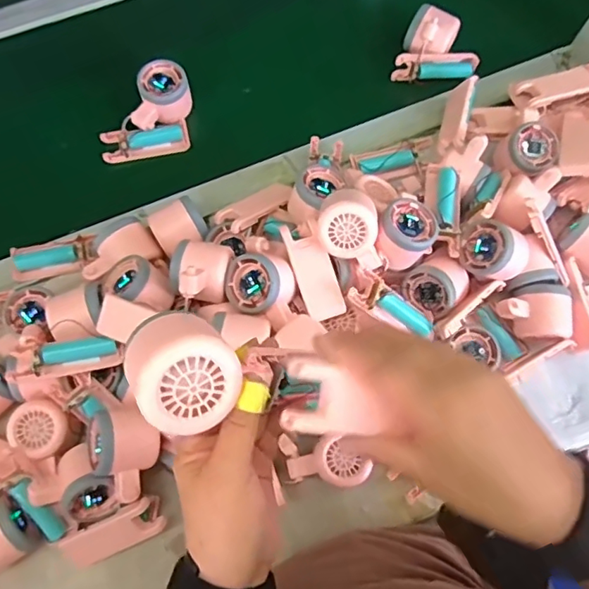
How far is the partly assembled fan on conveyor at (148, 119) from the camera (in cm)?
66.3
